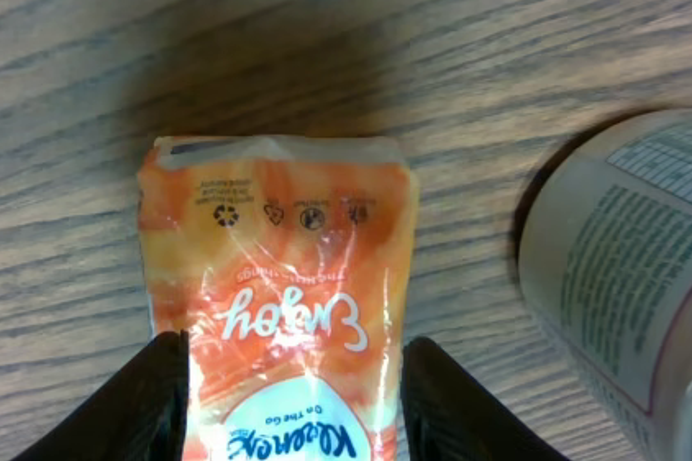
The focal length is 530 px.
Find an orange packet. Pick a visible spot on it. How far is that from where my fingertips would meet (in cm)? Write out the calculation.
Where the fingertips would meet: pixel (299, 362), depth ≈ 9.5 cm
Orange packet: pixel (277, 215), depth ≈ 8.5 cm
Ahead = object depth - fingertip depth = 8.5 - 9.5 = -1.0 cm
Right of the fingertips ≈ -0.3 cm
Down from the fingertips ≈ -2.7 cm
Distance = sqrt(ahead^2 + right^2 + down^2) = sqrt((-1.0)^2 + (-0.3)^2 + (-2.7)^2) = 2.9 cm
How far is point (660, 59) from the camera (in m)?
0.119
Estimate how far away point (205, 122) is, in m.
0.116
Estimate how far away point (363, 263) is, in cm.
8.8
